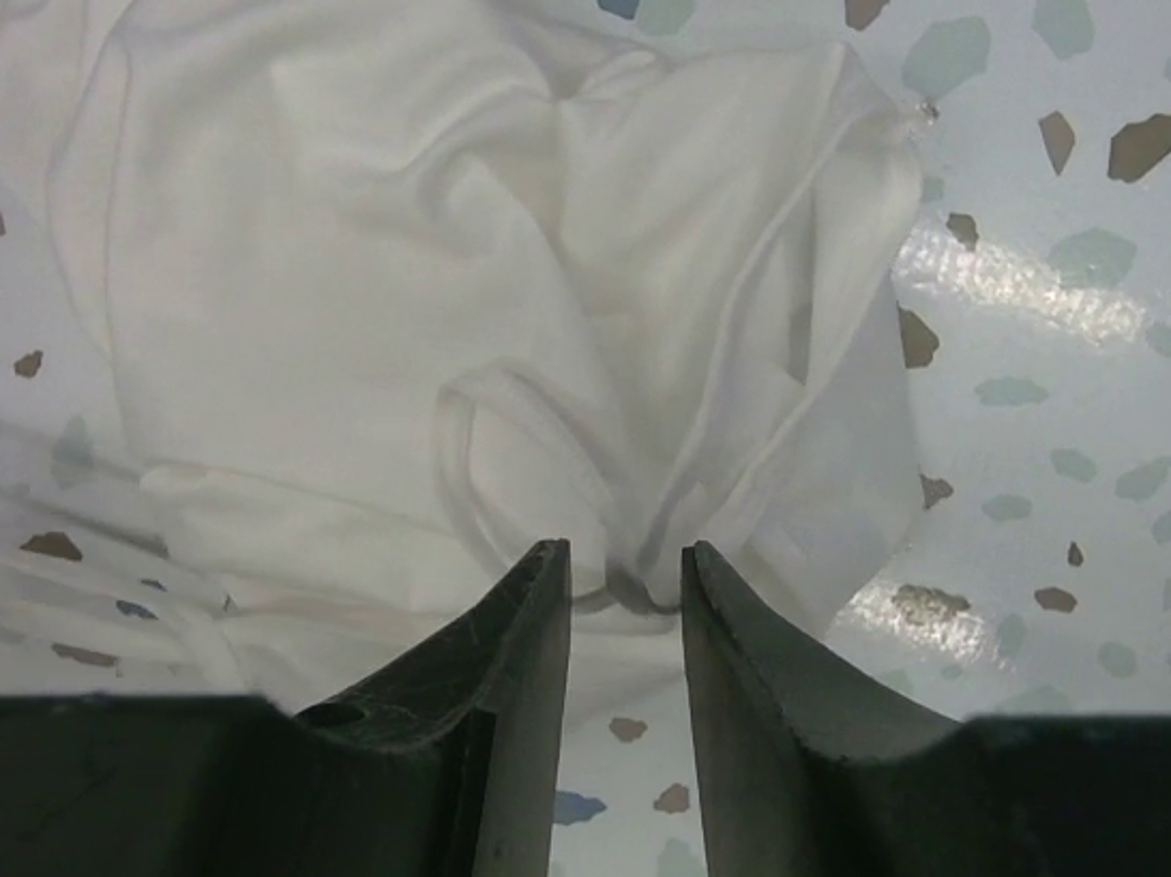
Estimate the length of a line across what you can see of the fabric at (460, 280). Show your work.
Actual span ≈ 19.1 cm
Endpoints: (69, 280), (884, 280)
Span in the image = 884 - 69 = 815 px
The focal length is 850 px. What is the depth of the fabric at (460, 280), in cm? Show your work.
Depth = focal length · actual span / span in the image = 850 · 19.1 / 815 = 19.9 cm
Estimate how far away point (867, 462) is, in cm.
20.5
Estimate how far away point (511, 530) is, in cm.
19.7
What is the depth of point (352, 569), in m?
0.203
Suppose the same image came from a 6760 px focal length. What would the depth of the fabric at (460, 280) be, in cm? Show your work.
Depth = focal length · actual span / span in the image = 6760 · 19.1 / 815 = 158.4 cm
